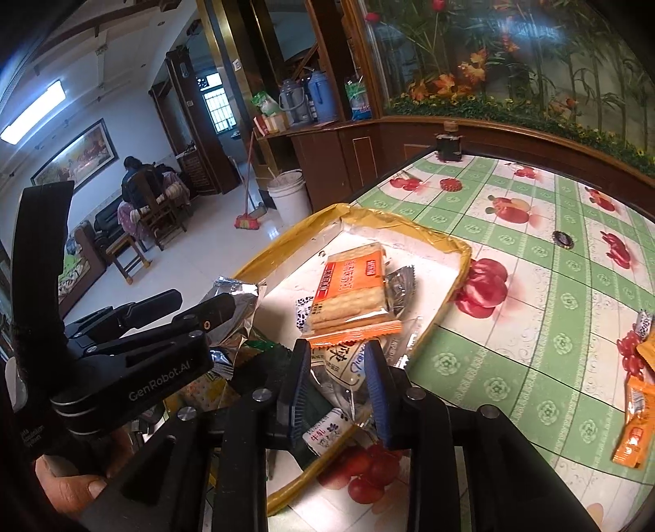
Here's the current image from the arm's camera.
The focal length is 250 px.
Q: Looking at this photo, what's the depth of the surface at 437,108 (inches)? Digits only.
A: 38.0
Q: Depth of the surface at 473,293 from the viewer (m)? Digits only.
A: 0.223
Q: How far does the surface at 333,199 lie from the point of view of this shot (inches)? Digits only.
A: 65.1
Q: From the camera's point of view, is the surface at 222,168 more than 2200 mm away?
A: Yes
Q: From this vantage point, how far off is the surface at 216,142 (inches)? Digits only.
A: 115.7
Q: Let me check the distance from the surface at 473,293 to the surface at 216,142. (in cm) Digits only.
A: 385.6
